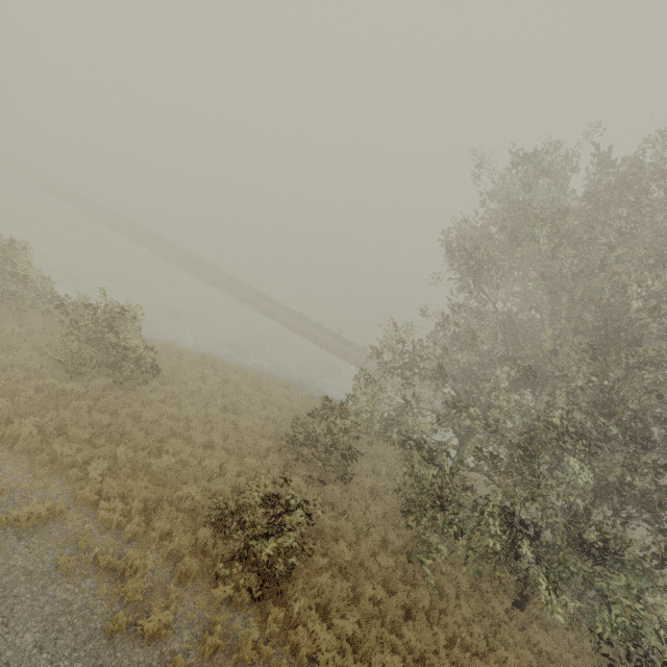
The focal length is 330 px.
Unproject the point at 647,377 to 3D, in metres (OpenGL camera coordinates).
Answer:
(7.03, -0.99, -7.46)

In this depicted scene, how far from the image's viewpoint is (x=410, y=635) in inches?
335

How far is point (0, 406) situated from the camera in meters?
9.04

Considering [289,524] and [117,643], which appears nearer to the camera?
[117,643]

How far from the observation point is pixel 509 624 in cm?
1089

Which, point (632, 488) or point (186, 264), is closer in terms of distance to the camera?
point (632, 488)

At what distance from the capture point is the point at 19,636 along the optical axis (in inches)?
219

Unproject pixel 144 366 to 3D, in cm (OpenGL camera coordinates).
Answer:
(-718, -125, -1266)

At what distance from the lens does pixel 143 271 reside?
28.0 m

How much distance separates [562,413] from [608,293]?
148 inches

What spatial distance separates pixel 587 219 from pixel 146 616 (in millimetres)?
14930

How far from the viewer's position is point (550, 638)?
10.9 meters

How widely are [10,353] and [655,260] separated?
19115mm

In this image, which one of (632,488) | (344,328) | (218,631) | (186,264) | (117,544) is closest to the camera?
(218,631)

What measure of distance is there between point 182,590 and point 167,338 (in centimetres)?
1382

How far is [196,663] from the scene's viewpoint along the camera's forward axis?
6293 mm

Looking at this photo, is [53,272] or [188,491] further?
[53,272]

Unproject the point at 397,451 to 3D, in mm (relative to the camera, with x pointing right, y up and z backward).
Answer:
(3444, -6357, -17922)

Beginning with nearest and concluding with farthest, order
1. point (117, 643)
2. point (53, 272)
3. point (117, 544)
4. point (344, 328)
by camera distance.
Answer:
point (117, 643) < point (117, 544) < point (53, 272) < point (344, 328)
